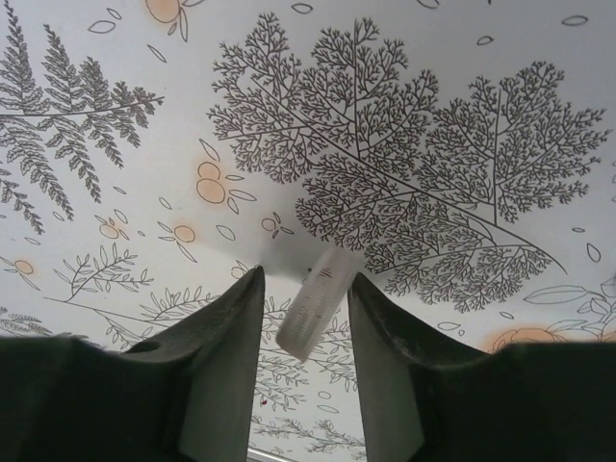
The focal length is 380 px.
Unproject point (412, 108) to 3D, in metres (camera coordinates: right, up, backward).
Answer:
(0.031, 0.036, -0.113)

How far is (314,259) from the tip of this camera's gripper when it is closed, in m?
0.008

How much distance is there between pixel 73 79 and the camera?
0.12 m

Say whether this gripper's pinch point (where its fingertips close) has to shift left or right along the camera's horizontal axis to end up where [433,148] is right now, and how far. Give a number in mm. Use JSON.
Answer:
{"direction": "right", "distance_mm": 41}

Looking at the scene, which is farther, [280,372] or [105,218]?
[280,372]

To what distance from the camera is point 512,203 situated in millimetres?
124

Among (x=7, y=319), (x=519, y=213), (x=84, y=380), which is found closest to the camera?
(x=84, y=380)

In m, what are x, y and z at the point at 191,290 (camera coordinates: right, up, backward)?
(-0.052, -0.027, -0.167)

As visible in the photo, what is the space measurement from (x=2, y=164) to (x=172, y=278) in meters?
0.08

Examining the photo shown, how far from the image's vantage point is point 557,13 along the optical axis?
0.315 feet

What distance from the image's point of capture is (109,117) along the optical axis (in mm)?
130

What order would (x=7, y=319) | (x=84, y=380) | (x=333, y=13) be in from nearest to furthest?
(x=84, y=380), (x=333, y=13), (x=7, y=319)

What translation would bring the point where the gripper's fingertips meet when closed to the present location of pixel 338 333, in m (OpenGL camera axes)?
(0.014, -0.027, -0.017)

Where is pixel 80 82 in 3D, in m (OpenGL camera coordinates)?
(-0.077, 0.049, -0.125)

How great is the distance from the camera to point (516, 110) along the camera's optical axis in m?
0.11

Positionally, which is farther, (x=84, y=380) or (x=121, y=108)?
(x=121, y=108)

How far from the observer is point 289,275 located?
0.505 ft

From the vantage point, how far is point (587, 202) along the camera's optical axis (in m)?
0.12

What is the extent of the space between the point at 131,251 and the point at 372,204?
10.4cm

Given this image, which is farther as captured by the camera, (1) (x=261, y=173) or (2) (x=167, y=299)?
(2) (x=167, y=299)

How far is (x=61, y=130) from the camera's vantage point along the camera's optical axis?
13.6cm

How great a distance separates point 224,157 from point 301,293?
0.06m

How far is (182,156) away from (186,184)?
0.035ft

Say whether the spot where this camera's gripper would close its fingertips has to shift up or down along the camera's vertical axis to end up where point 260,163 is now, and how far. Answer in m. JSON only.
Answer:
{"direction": "up", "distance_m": 0.042}

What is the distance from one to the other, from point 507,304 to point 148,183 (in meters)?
0.14

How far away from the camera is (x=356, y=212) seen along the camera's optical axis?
134 mm
